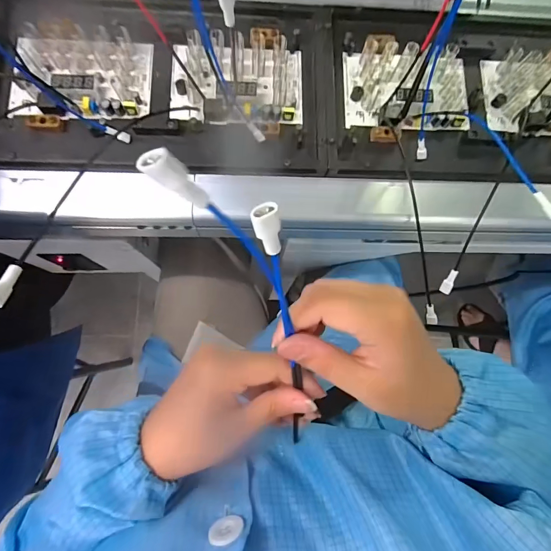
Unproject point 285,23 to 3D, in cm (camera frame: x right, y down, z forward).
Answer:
(1.1, -27.6, 39.4)

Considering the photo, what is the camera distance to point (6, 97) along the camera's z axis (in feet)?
1.200

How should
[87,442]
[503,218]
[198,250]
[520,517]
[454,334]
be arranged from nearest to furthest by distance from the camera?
[520,517] → [87,442] → [503,218] → [198,250] → [454,334]

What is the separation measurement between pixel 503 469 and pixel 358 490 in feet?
0.267

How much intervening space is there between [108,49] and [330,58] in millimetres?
231

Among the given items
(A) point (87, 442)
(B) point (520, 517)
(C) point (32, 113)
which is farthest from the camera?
(C) point (32, 113)

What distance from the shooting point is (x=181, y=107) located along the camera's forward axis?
14.66 inches

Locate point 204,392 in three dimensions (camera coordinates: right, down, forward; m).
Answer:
(-0.043, 0.071, 0.216)

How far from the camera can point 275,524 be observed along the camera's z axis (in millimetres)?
206

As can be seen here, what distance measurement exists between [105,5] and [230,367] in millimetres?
401

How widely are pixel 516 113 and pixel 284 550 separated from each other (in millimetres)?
459

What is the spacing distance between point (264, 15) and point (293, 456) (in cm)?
44.5

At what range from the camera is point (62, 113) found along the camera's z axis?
0.359m

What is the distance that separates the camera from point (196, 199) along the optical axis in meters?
0.105

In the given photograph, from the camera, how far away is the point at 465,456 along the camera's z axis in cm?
21.0

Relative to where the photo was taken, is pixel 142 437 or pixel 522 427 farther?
pixel 142 437

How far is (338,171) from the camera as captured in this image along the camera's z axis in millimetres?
366

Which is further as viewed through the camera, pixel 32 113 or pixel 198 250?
pixel 198 250

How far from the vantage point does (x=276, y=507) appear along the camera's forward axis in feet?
0.707

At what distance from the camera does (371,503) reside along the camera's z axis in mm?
200

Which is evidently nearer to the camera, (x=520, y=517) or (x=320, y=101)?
(x=520, y=517)

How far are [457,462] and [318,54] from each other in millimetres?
401

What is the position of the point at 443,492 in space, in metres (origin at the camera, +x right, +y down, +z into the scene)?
(0.093, 0.121, 0.196)
